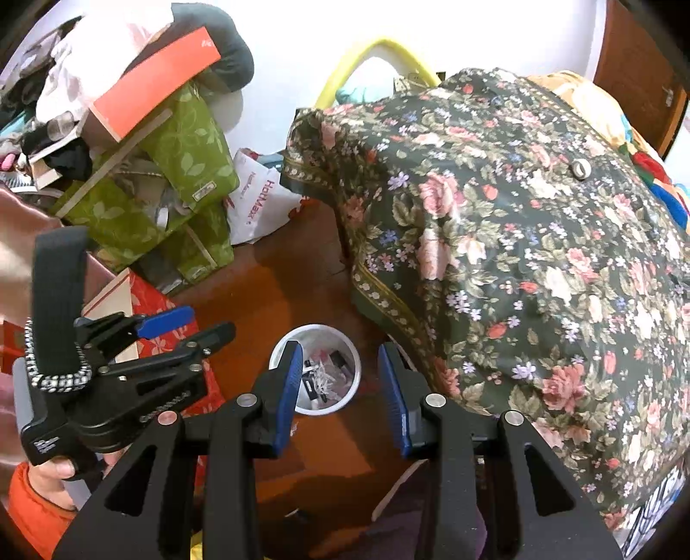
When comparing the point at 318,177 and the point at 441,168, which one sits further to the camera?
the point at 318,177

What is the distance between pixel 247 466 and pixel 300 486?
0.683m

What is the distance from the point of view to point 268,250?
34.19 inches

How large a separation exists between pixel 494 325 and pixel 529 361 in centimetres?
6.0

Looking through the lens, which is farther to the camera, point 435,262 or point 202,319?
point 202,319

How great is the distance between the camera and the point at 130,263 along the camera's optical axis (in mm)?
542

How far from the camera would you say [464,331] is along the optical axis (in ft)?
0.844

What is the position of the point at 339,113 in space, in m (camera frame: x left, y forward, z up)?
(-0.004, 0.378, 0.286)

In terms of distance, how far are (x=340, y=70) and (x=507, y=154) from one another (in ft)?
2.583

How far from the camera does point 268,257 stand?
857 mm

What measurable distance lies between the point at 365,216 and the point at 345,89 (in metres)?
0.695

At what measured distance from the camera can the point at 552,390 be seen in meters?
0.199

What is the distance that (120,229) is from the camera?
17.77 inches

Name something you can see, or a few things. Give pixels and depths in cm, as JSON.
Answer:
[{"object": "dark floral cloth", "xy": [518, 241], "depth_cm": 25.2}, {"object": "white shopping bag", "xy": [259, 194], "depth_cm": 77.7}]

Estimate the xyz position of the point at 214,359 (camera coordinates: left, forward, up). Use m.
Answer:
(0.370, 0.721, -0.228)

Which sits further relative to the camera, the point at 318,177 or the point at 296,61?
the point at 296,61

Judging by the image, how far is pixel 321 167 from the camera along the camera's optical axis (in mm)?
473

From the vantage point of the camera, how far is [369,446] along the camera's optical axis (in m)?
0.572
